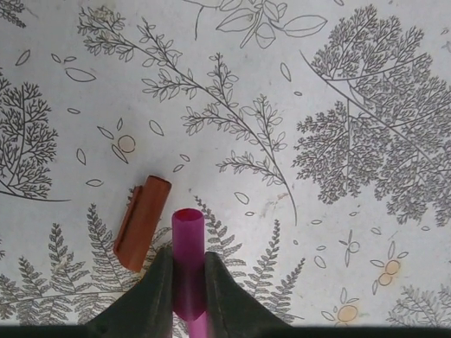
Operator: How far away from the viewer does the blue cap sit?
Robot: I can't answer that: there isn't a blue cap in the photo.
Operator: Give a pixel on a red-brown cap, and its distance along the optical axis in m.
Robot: (141, 220), 0.158 m
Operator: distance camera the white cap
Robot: No white cap in view, so I can't say.
